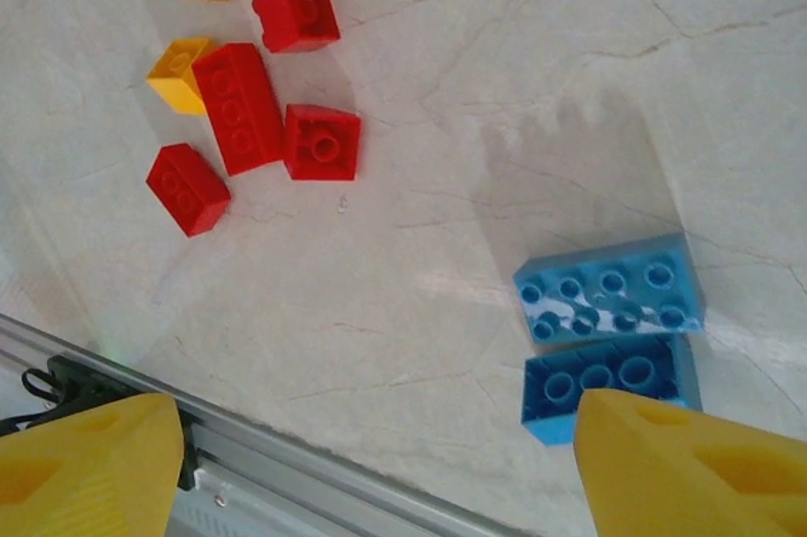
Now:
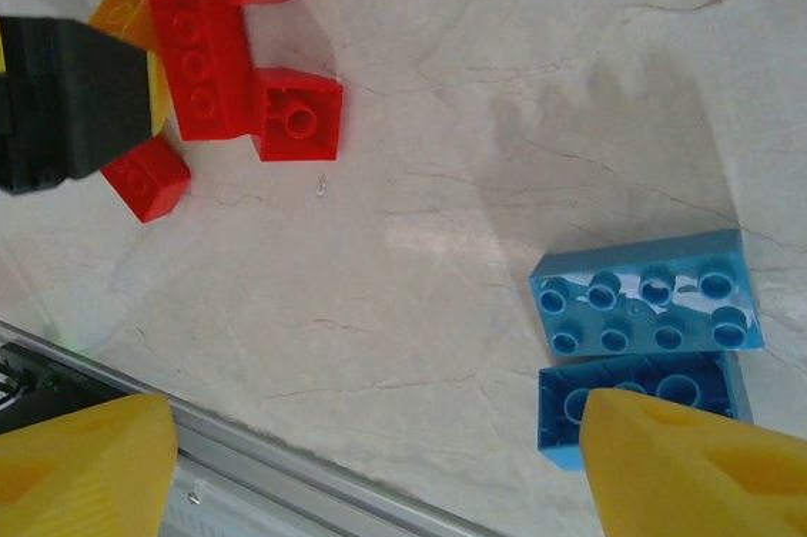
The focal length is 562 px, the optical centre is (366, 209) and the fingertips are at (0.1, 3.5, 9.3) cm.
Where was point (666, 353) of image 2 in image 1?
[625, 338]
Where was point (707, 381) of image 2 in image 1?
[661, 361]
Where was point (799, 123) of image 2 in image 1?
[722, 144]
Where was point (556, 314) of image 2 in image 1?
[534, 305]
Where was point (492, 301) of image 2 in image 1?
[486, 301]
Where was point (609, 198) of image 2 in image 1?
[578, 209]
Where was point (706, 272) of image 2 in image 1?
[652, 265]
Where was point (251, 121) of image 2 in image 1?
[284, 150]
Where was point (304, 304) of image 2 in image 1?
[325, 309]
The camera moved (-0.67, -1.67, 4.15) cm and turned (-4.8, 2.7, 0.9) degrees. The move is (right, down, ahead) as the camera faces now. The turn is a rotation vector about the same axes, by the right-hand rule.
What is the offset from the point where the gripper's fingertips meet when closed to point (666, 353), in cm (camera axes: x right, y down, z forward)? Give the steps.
Same point in image 1: (625, 338)
Lens distortion: small
Without the rotation = (625, 338) rotated by (4.8, -2.7, -0.9) degrees = (592, 283)
Shift in x = 592 - 666 = -74 px
Pixels from centre = 592 - 366 = 226 px
Depth = (focal length · move right - pixels from centre · move ahead) / shift = (562 · (-0.67) - 226 · 4.15) / (-74) = (-376.54 - 937.9) / (-74) = -1314.44 / (-74) = 17.8 cm
Right of the camera = (x - centre x) · depth / focal length = (666 - 366) · 17.8 / 562 = 9.5 cm
Down from the camera = (y - centre y) · depth / focal length = (353 - 209) · 17.8 / 562 = 4.6 cm
Offset = (right, down, depth) - fingertips = (9.5, 4.6, 17.8) - (0.1, 3.5, 9.3) = (9.4, 1.1, 8.5) cm
Would the fingertips close on that exact spot? no
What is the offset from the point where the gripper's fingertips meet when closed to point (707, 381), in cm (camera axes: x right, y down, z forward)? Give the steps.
Same point in image 1: (661, 361)
Lens distortion: small
Without the rotation = (661, 361) rotated by (4.8, -2.7, -0.9) degrees = (625, 304)
Shift in x = 625 - 707 = -82 px
Pixels from centre = 625 - 366 = 259 px
Depth = (focal length · move right - pixels from centre · move ahead) / shift = (562 · (-0.67) - 259 · 4.15) / (-82) = (-376.54 - 1074.85) / (-82) = -1451.39 / (-82) = 17.7 cm
Right of the camera ≈ 10.9 cm
Down from the camera ≈ 5.5 cm
Offset = (right, down, depth) - fingertips = (10.9, 5.5, 17.7) - (0.1, 3.5, 9.3) = (10.8, 2.0, 8.4) cm
Would the fingertips close on that exact spot? no
